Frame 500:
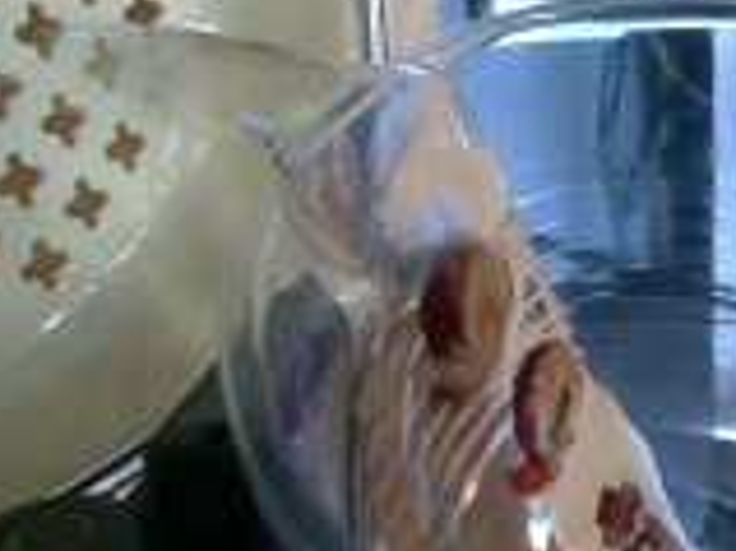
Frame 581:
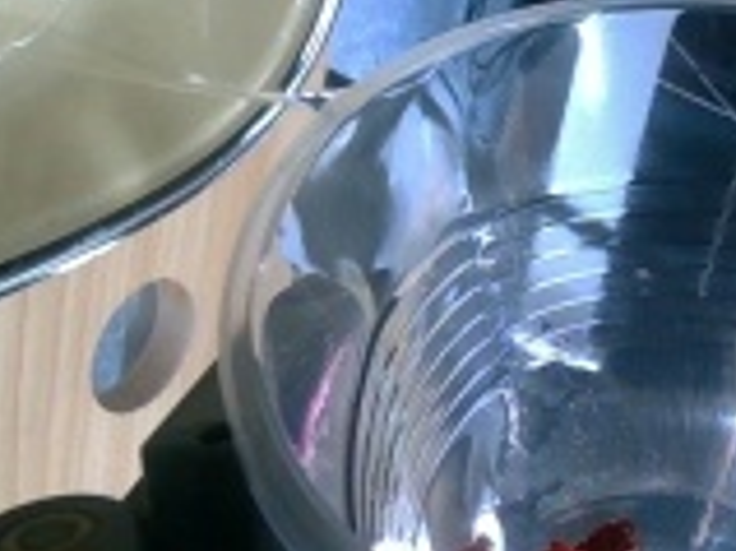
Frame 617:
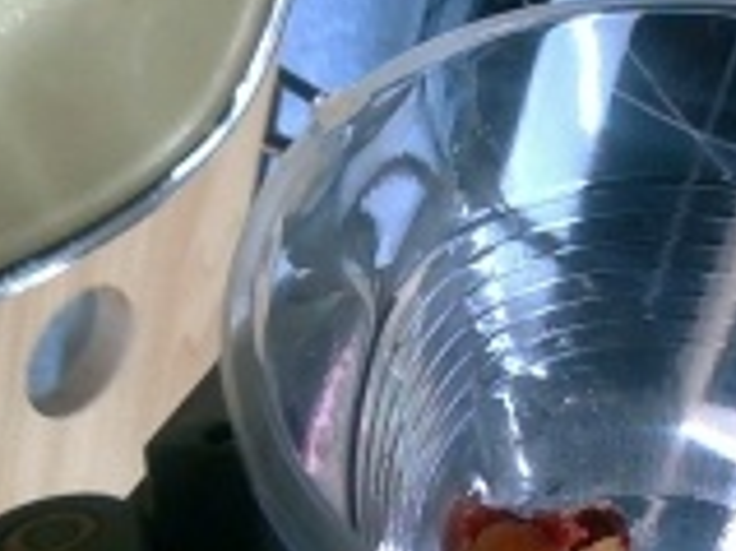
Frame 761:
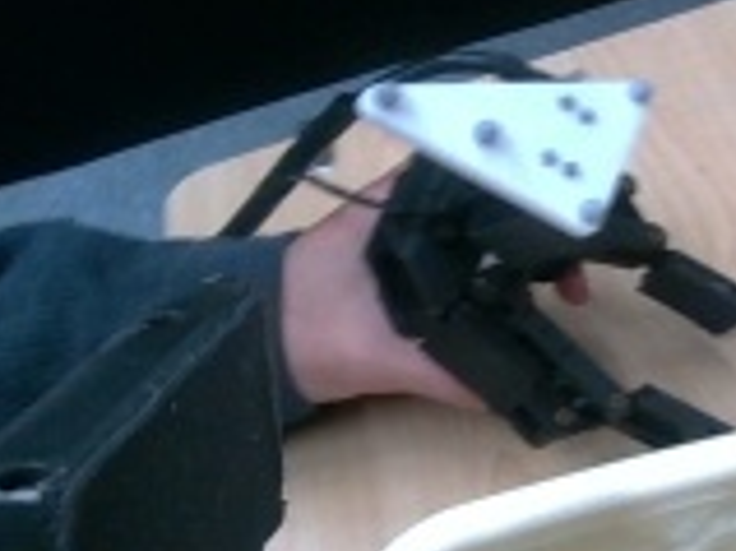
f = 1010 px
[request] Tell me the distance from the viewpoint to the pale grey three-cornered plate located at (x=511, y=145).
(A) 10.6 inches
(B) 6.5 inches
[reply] A
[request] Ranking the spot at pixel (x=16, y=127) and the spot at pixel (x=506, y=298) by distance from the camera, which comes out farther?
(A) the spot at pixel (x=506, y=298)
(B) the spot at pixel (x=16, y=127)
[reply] B
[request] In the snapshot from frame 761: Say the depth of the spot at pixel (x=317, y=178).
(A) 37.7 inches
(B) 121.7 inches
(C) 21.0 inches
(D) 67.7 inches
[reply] C
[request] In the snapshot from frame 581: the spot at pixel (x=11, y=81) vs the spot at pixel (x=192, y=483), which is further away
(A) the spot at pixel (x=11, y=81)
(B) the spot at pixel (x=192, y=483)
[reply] A
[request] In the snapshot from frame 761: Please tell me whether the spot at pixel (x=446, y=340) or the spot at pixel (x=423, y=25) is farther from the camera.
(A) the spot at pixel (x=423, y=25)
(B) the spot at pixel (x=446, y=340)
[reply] A
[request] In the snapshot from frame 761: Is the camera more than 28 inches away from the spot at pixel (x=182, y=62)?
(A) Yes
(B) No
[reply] A
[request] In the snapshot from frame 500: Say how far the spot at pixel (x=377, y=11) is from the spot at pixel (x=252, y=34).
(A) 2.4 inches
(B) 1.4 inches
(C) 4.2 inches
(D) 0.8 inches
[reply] D
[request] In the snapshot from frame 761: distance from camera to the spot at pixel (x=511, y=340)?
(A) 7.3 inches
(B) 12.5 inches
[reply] B
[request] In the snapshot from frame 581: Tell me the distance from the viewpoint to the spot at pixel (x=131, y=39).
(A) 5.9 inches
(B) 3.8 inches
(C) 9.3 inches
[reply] A
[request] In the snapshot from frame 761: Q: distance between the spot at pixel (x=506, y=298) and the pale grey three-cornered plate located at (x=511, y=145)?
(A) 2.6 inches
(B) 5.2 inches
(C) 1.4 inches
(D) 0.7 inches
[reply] A
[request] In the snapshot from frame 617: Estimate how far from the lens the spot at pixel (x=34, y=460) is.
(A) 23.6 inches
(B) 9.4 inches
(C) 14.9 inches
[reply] C
